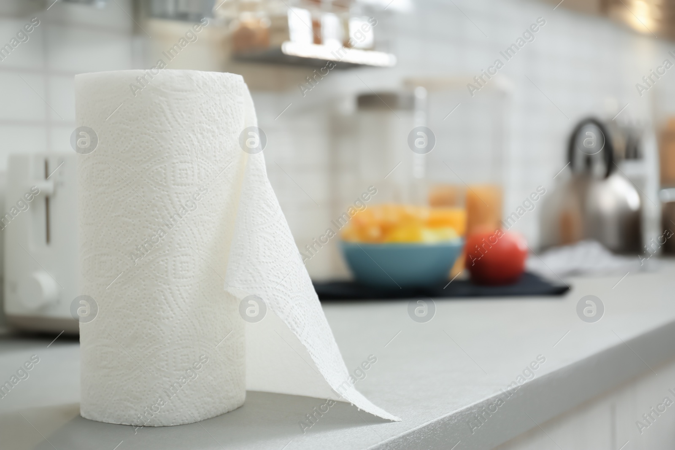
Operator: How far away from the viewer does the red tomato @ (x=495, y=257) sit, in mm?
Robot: about 1377 millimeters
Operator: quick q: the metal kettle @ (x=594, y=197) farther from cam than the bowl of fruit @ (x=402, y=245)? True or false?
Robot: true
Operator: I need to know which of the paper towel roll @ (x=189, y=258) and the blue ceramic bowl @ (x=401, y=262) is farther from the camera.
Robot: the blue ceramic bowl
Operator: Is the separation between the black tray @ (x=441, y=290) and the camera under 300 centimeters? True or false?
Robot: true
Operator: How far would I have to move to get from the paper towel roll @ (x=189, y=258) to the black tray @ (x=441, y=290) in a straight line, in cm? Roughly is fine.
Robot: about 58 centimeters
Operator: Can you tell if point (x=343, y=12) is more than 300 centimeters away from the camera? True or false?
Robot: false
